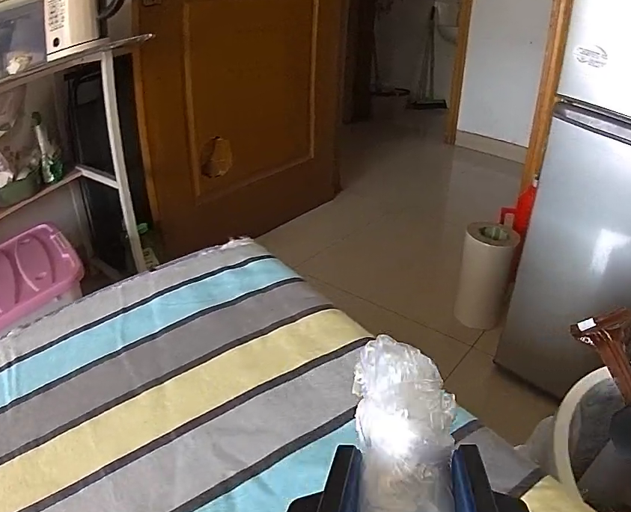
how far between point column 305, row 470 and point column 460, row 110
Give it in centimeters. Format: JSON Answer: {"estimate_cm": 264.4}
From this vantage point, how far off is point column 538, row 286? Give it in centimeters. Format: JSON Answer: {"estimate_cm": 80.5}
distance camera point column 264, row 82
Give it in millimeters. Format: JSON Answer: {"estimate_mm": 1378}
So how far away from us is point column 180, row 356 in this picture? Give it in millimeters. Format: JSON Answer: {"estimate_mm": 326}
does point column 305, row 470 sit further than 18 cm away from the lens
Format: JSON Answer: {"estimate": true}
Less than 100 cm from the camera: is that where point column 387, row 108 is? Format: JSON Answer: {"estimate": false}
